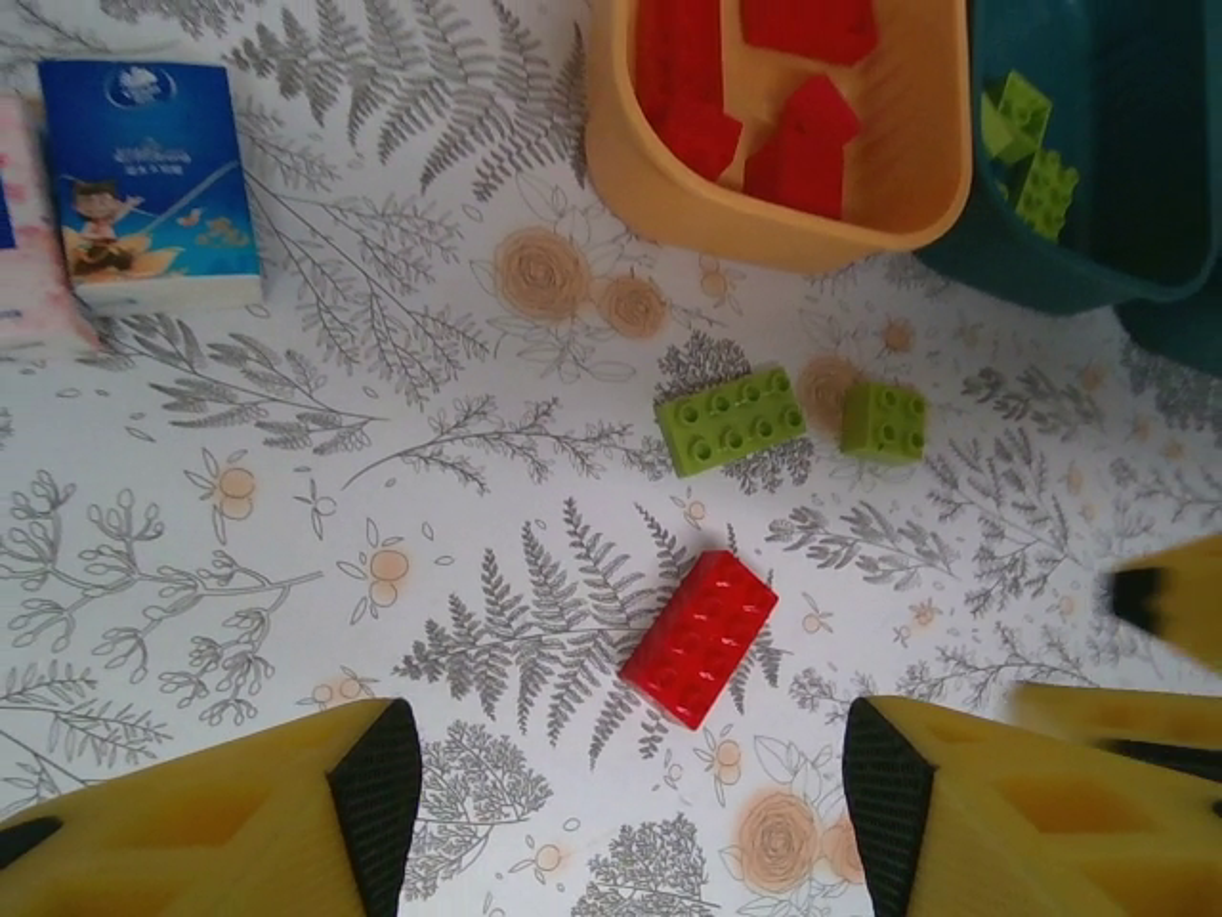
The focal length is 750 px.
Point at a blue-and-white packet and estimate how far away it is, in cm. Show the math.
Position in the image: (149, 182)
Edge pixels: (135, 62), (164, 291)
Apparent size = √((164 - 135)² + (291 - 62)²) = 231 px
True size ≈ 7.5 cm
Distance from the camera = focal length × true size / apparent size = 750 × 7.5 / 231 = 24.4 cm
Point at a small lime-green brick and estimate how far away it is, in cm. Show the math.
Position in the image: (883, 419)
Edge pixels: (843, 418), (925, 425)
Apparent size = √((925 - 843)² + (425 - 418)²) = 82 px
True size ≈ 3.7 cm
Distance from the camera = focal length × true size / apparent size = 750 × 3.7 / 82 = 33.8 cm
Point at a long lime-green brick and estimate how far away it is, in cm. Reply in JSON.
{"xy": [730, 419], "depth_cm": 31.5}
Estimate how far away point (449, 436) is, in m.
0.280
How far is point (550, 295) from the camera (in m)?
0.303
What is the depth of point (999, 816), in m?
0.061
